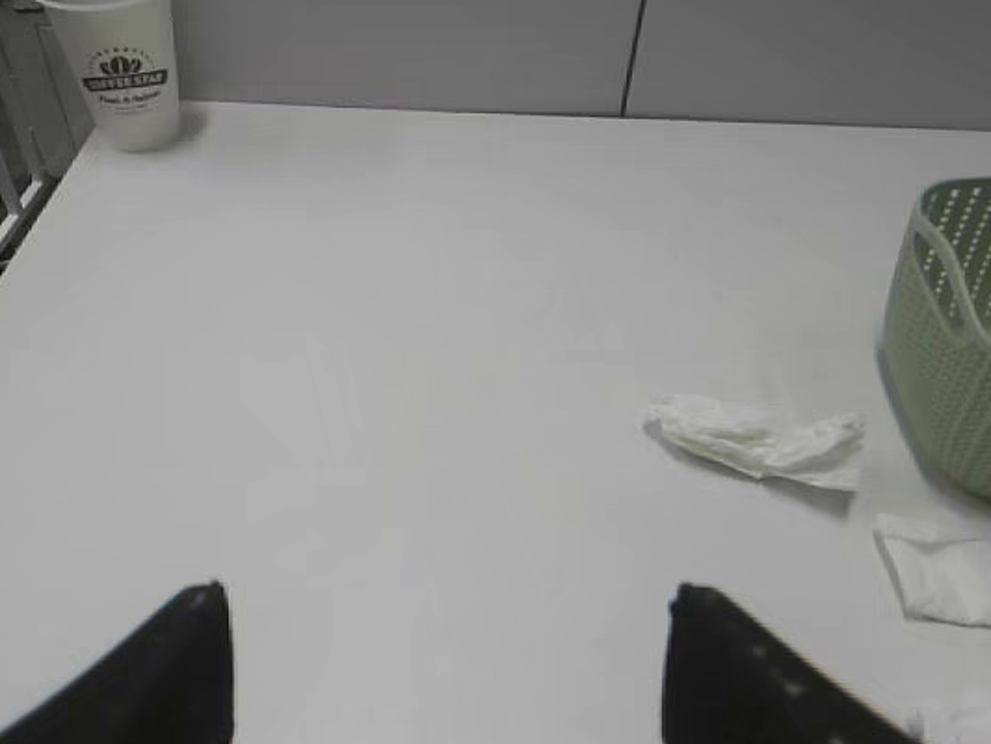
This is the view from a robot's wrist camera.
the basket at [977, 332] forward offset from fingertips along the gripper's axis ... 29.1 cm
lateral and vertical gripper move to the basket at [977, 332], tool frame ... right: 23.5 cm; down: 3.5 cm
